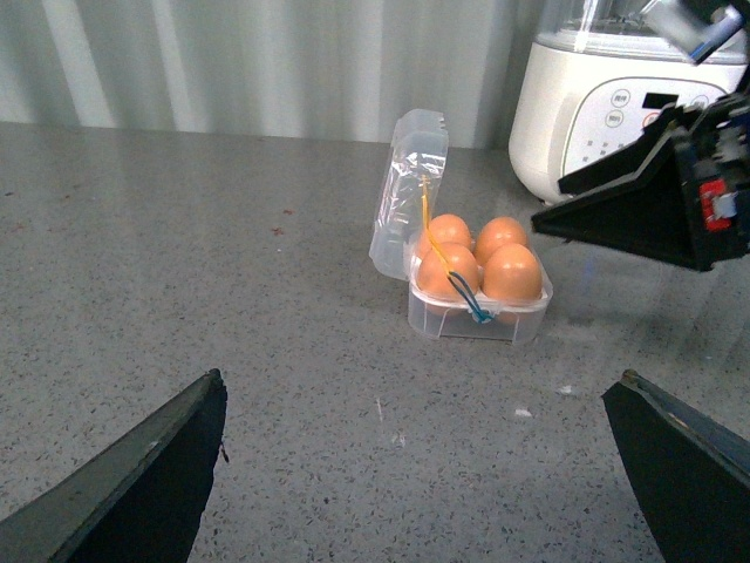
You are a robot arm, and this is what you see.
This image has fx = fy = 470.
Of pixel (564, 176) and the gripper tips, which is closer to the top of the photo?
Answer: pixel (564, 176)
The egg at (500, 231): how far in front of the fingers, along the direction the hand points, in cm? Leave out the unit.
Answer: 24.7
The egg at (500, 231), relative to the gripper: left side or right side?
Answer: right
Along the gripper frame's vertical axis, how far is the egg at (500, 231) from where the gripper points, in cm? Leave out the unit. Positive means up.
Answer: -6.9
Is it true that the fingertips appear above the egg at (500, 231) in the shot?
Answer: no
